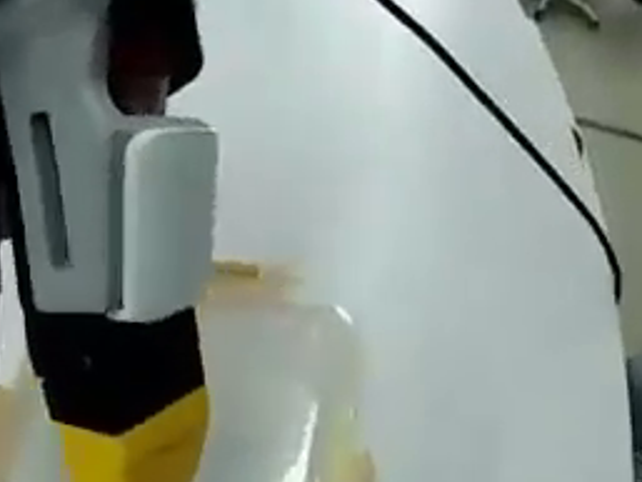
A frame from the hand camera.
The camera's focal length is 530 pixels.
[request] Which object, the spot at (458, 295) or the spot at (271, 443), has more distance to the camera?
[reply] The spot at (458, 295)
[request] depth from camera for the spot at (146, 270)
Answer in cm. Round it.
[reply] 9cm
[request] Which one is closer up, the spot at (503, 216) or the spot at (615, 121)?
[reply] The spot at (503, 216)
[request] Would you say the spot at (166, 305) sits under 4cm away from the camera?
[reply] No
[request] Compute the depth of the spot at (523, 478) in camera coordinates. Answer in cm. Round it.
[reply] 20cm
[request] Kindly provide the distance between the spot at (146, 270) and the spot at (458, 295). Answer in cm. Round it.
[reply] 21cm
